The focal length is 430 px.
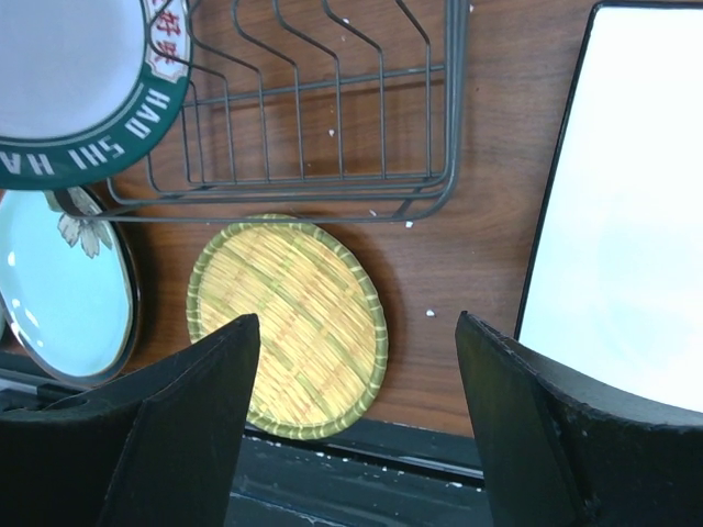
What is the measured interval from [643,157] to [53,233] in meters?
0.485

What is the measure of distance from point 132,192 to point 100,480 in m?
0.392

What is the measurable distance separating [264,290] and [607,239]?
0.241 m

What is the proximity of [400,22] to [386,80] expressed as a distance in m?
0.036

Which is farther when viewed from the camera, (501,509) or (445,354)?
(445,354)

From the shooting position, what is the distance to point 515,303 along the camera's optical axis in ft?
0.923

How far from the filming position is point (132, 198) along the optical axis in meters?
0.398

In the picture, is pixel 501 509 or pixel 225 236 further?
pixel 225 236

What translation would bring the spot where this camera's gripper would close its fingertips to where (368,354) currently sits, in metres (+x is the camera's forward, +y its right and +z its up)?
(0.160, 0.007, -0.042)

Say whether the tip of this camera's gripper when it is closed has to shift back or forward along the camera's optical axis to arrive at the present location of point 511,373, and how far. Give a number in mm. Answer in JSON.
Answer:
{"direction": "back", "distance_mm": 54}

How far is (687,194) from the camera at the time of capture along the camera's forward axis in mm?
207

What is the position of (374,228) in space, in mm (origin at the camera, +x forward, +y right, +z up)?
(311, 10, 30)

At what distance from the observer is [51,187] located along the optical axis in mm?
232

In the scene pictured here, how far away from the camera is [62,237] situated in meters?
0.413

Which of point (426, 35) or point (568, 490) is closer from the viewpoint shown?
point (568, 490)

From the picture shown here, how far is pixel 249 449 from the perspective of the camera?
394 mm

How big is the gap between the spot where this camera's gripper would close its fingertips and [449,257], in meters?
0.159

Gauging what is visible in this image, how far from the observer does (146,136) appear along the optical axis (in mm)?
265

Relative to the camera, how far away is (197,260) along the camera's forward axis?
0.349 metres

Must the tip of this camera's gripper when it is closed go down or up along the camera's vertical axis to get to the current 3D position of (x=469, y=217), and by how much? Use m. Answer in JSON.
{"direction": "up", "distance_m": 0.052}

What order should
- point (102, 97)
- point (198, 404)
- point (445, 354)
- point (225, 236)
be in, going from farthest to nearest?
point (225, 236) → point (445, 354) → point (102, 97) → point (198, 404)

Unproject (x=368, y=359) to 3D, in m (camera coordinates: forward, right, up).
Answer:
(0.310, 0.006, -0.064)

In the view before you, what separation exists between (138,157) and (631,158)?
0.274 meters

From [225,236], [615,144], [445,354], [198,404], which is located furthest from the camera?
[225,236]

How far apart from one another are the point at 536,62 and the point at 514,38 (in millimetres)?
19

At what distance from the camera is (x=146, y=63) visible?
268 mm

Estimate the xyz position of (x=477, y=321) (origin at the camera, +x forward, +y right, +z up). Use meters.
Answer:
(0.130, 0.035, -0.015)
